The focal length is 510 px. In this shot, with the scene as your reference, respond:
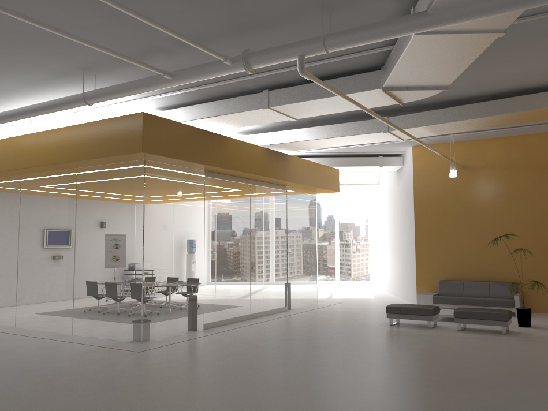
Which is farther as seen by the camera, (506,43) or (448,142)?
(448,142)

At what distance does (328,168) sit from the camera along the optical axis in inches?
584

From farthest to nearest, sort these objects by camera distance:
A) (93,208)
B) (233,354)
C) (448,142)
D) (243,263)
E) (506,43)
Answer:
1. (448,142)
2. (243,263)
3. (93,208)
4. (233,354)
5. (506,43)

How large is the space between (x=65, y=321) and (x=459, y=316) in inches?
306

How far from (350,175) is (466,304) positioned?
9.01m

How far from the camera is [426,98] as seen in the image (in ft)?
32.1

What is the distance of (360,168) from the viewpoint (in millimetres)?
16212

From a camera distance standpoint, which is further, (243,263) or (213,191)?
(243,263)

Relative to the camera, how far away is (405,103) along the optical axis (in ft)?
33.2

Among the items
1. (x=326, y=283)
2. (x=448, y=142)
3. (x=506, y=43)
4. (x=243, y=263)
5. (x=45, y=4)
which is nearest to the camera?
(x=45, y=4)

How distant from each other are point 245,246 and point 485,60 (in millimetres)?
6534

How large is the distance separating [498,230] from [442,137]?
280 centimetres

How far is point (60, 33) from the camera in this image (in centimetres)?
561

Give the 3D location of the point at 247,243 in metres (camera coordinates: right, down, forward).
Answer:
(-0.62, 0.90, 12.02)

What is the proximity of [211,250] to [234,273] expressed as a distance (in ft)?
3.23

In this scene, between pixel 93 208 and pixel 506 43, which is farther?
pixel 93 208

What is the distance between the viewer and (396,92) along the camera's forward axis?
805cm

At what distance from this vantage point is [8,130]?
12.3 m

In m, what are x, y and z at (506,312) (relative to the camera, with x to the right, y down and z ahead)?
(4.45, 2.04, 9.81)

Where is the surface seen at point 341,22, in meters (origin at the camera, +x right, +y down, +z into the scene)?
(0.85, -2.30, 6.39)

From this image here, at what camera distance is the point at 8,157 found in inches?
419

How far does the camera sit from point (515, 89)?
9193 millimetres

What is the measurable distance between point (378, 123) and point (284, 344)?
4830mm
